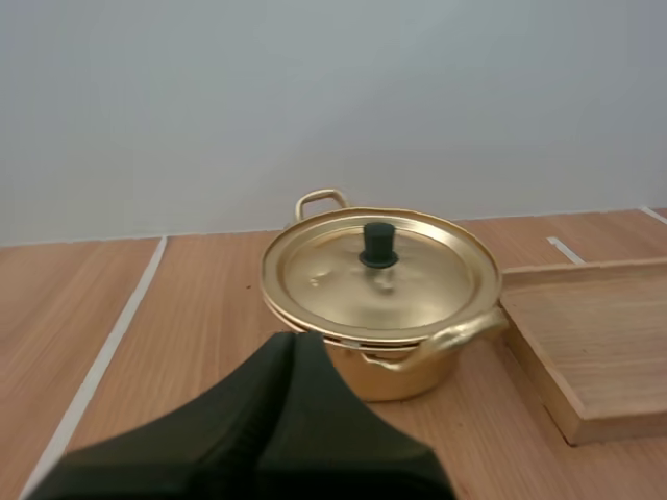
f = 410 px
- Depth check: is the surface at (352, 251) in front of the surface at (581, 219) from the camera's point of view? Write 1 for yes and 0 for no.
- 1
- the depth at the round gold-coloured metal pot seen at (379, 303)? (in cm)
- The scene depth at the round gold-coloured metal pot seen at (379, 303) is 25.2 cm.
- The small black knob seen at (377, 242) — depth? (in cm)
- From the lens, the small black knob seen at (377, 242) is about 27.3 cm away.
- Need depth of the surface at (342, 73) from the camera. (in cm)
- In camera coordinates, the surface at (342, 73) has a depth of 41.1 cm.
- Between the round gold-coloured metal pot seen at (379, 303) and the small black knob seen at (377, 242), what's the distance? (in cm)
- The 3D distance between the round gold-coloured metal pot seen at (379, 303) and the small black knob seen at (377, 242) comes to 4.4 cm.
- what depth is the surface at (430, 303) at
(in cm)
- Measured from the camera, the surface at (430, 303) is 25.2 cm away.
